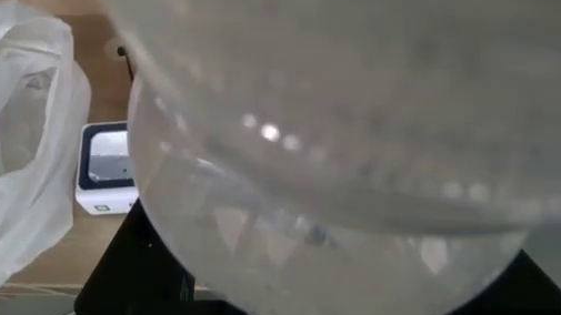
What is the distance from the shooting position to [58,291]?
454mm

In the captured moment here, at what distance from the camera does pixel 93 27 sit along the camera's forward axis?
0.636 m

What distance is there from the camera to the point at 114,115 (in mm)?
560

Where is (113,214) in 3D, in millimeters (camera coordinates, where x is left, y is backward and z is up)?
(231, -494, -80)

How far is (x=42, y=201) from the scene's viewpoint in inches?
17.34

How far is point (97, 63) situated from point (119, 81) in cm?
5.9

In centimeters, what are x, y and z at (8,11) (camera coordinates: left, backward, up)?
(34.3, -42.9, 18.4)

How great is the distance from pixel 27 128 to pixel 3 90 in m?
0.077

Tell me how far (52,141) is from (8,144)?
15.2 centimetres

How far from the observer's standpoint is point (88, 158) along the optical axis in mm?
458

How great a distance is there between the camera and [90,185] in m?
0.448

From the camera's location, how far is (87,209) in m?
0.469

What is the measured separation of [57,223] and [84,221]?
3.7cm

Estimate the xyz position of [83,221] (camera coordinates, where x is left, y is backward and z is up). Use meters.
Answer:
(0.271, -0.488, -0.088)

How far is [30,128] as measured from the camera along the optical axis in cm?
53.6

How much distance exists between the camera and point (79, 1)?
0.621 metres
